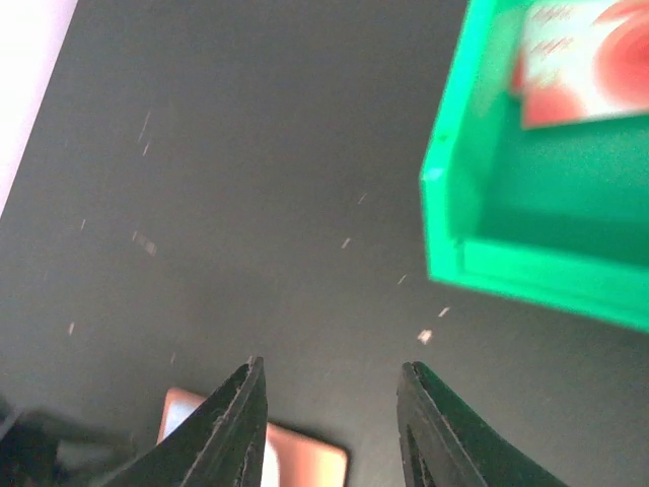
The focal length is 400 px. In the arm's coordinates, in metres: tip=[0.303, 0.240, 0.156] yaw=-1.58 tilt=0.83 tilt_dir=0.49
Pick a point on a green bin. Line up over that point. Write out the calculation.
Green bin: pixel (537, 213)
Going straight down, the gripper lands at: (453, 363)
Offset right in the picture: about 0.052 m
Offset up in the picture: about 0.078 m
Picture right, in the arm's axes = (cos(yaw), sin(yaw)) = (cos(-1.58), sin(-1.58)) = (-0.009, -1.000)
Picture up, in the arm's axes = (-sin(yaw), cos(yaw)) = (1.000, -0.009)
Move = offset right * picture right + offset up * picture up = 0.052 * (-0.009, -1.000) + 0.078 * (1.000, -0.009) = (0.078, -0.053) m
New position = tip + move = (0.303, 0.240) + (0.078, -0.053) = (0.381, 0.187) m
Distance to move = sqrt(0.078^2 + (-0.053)^2) = 0.094 m
Lined up to begin with (within 0.02 m)? 0.094 >= 0.02, so no
